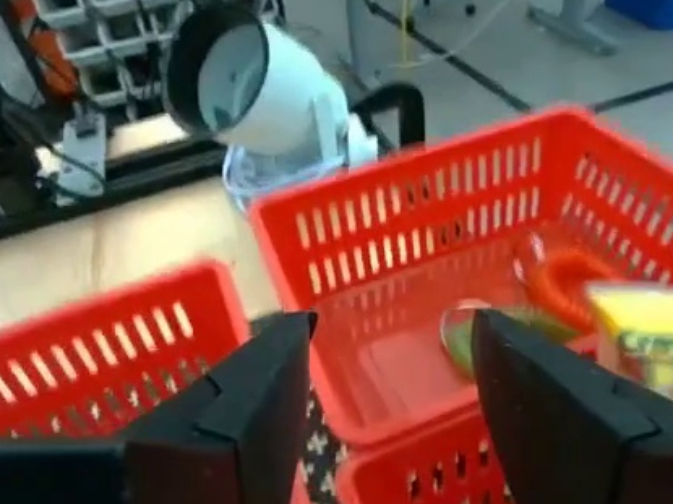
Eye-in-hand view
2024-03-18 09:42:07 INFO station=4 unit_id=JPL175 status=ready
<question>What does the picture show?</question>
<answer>A gripper with two dark fingers is held over red slatted baskets, one with a few items in it, with a white cylindrical object and a workspace behind.</answer>
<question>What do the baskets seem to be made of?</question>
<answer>Red plastic</answer>
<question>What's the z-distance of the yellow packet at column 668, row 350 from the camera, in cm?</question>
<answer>Close to 11 centimeters.</answer>
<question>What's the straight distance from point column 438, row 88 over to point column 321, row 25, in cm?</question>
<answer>roughly 114 centimeters</answer>
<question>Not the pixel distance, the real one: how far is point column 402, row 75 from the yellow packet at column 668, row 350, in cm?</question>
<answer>About 278 centimeters.</answer>
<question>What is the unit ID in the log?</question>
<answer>JPL175</answer>
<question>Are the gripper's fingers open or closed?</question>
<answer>The gripper's fingers are open, with a gap between them.</answer>
